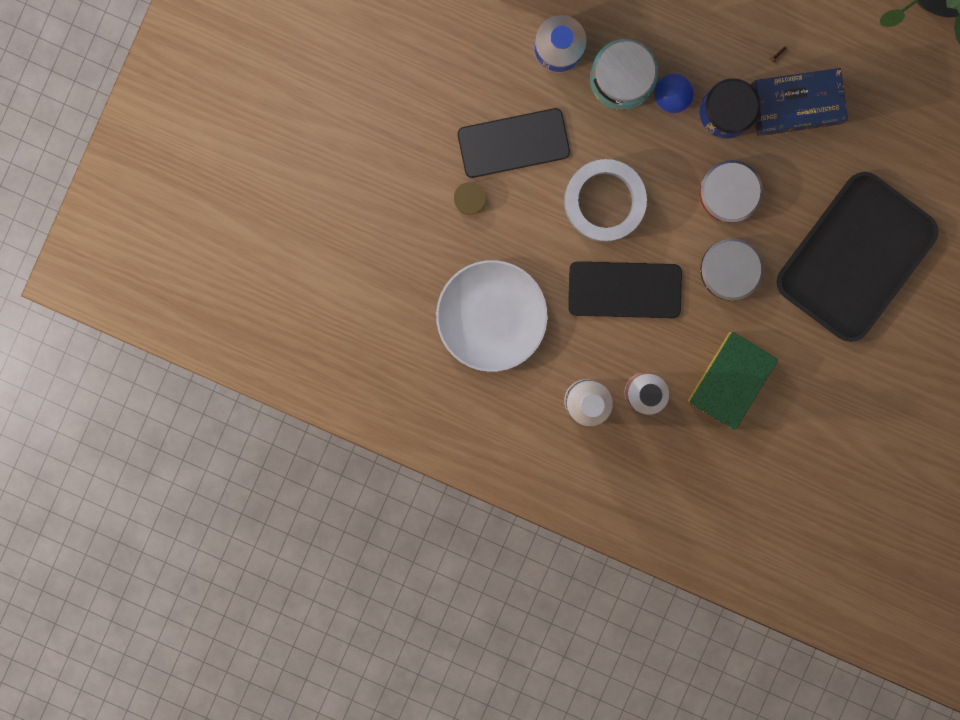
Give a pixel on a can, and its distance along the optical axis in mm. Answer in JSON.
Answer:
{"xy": [731, 191], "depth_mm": 3823}

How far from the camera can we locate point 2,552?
4.63m

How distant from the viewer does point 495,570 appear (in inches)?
182.35

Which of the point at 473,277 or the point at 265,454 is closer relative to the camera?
the point at 473,277

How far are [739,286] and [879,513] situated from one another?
37.1cm

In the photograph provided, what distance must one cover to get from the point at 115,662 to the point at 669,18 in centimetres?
151.6

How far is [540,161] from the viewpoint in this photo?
12.630 ft

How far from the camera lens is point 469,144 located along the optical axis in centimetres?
384.9

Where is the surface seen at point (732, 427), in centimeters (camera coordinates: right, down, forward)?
(34.5, 9.2, 382.3)

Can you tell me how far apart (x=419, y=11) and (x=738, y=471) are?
772 millimetres

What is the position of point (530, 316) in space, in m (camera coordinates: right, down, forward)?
(0.070, -0.060, 3.850)

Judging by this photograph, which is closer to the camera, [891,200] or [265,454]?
[891,200]

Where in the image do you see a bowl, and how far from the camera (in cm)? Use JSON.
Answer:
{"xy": [491, 315], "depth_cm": 385.6}

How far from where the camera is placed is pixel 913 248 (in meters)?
3.86

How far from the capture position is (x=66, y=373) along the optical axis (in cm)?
462.8

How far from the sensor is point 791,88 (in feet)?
12.39

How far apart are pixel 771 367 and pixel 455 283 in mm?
447

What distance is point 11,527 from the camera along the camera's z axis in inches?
182.31
